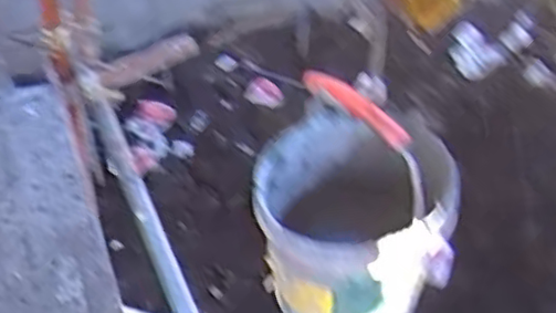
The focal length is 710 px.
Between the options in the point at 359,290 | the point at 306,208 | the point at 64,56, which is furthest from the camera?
the point at 64,56

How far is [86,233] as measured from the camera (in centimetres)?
136.1

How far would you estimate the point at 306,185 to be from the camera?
3.994 ft

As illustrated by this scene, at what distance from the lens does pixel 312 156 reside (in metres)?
1.175

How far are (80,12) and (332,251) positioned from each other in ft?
2.949

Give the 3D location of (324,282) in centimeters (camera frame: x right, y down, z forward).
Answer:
(7.0, 18.9, 106.2)

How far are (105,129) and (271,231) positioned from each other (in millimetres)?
697

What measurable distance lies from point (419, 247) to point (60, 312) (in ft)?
2.202

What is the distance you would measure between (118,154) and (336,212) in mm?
586

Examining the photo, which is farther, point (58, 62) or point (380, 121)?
point (58, 62)

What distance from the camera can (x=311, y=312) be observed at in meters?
1.150

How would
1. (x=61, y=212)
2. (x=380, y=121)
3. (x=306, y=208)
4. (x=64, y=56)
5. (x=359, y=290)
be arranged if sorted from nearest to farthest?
(x=380, y=121), (x=359, y=290), (x=306, y=208), (x=61, y=212), (x=64, y=56)

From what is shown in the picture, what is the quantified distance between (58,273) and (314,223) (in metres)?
0.491

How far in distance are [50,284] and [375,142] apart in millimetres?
655

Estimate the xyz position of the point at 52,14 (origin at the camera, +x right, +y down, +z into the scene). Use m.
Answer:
(-0.482, -0.302, 1.538)

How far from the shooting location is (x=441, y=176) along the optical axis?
1104 mm

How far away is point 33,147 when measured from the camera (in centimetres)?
148.7

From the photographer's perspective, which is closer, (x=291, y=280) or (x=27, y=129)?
(x=291, y=280)

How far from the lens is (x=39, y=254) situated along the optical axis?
1349mm

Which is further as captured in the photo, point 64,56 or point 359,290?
point 64,56

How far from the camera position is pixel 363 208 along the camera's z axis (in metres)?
1.198

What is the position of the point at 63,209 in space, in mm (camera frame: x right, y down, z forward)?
(-420, 104, 1395)

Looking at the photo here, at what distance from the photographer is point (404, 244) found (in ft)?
3.297
